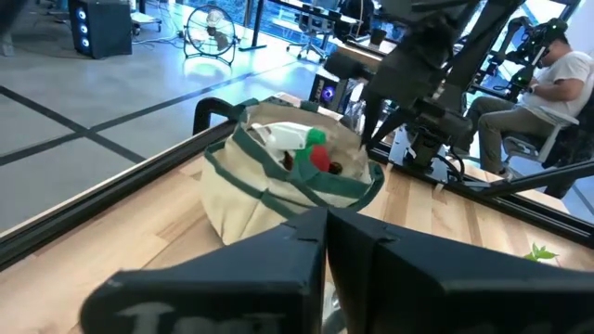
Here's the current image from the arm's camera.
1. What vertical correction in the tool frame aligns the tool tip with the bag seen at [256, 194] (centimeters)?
down by 7.2cm
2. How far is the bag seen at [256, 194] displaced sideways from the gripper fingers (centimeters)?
left by 5.3cm
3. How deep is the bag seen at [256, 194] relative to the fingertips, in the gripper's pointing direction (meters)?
0.180m
